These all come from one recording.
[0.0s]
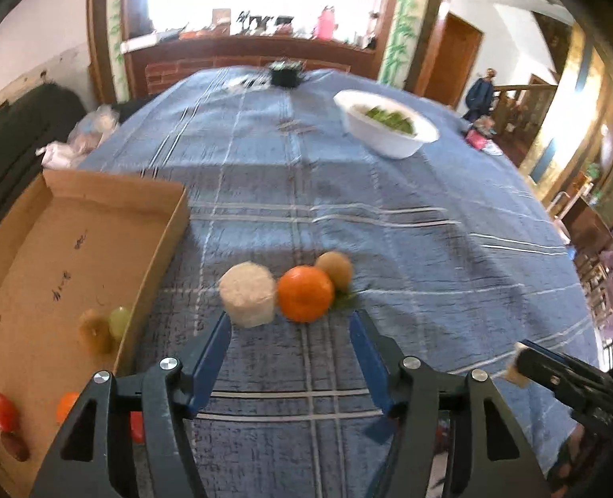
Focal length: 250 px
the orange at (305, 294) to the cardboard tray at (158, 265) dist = 3.7 inches
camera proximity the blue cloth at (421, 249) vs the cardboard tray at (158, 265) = the cardboard tray
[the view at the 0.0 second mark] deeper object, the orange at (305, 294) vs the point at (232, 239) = the point at (232, 239)
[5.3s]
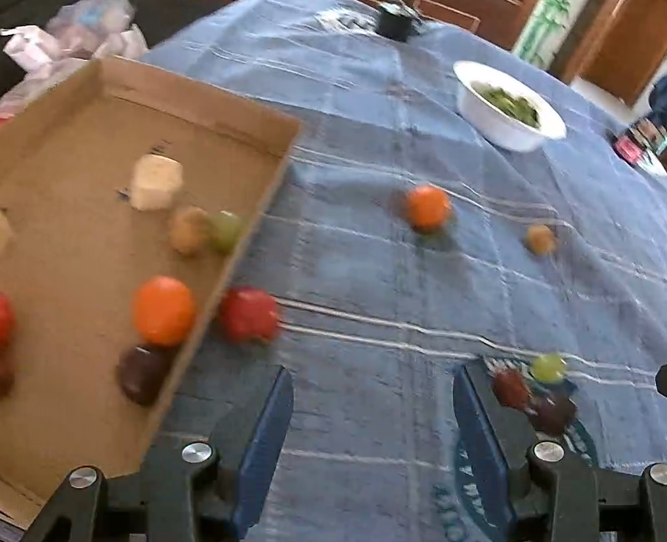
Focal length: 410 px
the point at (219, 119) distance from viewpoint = 11.9 inches
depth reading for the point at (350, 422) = 8.0 inches
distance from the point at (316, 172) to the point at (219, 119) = 3.6 inches
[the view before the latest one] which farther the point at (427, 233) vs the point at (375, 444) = the point at (427, 233)
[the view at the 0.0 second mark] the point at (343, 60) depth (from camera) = 33.6 inches
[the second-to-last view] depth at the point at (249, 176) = 9.1 inches
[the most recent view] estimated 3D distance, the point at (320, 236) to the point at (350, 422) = 5.1 inches
